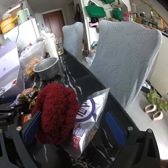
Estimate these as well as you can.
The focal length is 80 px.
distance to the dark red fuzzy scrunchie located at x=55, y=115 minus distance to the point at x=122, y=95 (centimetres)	-28.8
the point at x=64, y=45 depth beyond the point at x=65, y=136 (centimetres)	69.0
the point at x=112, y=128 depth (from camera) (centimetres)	8.5
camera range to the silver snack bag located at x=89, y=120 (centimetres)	11.1
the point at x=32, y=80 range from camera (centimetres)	27.9
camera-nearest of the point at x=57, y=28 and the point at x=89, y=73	point at x=89, y=73
